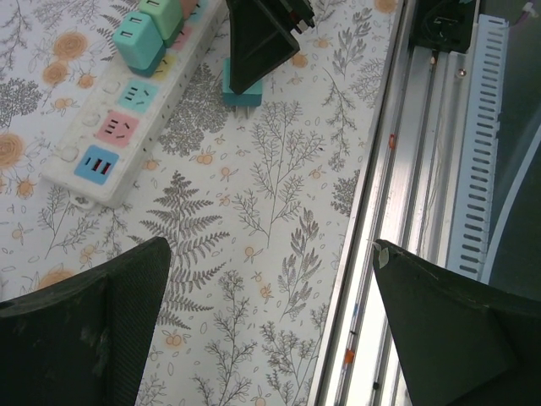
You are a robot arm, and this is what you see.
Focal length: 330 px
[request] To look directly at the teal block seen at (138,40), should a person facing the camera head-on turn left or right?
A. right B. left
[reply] A. right
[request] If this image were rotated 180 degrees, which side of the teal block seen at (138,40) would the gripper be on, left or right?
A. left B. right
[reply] A. left
